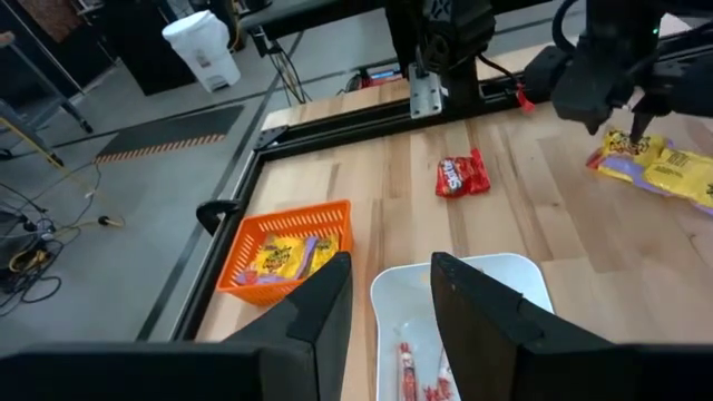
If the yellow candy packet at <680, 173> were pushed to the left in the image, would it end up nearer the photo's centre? Yes
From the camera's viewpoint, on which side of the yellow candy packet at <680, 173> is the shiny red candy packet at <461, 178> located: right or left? Left
